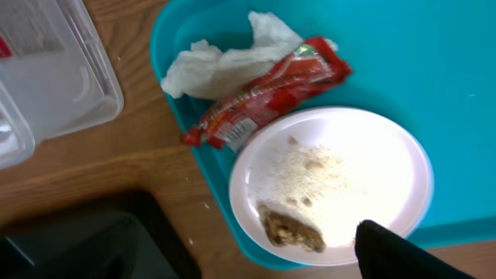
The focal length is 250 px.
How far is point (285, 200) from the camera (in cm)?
26.2
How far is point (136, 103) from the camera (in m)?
0.246
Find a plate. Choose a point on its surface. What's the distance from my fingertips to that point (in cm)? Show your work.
Where the fingertips would meet: pixel (246, 229), depth ≈ 9.5 cm
Plate: pixel (384, 171), depth ≈ 23.8 cm
Ahead = object depth − fingertip depth = 23.8 − 9.5 = 14.3 cm
Right of the fingertips ≈ 13.0 cm
Down from the fingertips ≈ -0.4 cm
Straight-line distance = √(ahead² + right² + down²) = √(14.3² + 13.0² + (-0.4)²) = 19.3 cm
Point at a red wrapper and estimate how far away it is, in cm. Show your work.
Position in the image: (311, 70)
Edge pixels: (207, 142), (335, 53)
Size in the image = √((335 − 207)² + (142 − 53)²) = 156 px
True size ≈ 12.3 cm
Distance from the camera = focal length × true size / size in the image = 250 × 12.3 / 156 = 19.7 cm
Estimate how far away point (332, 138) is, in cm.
22.7
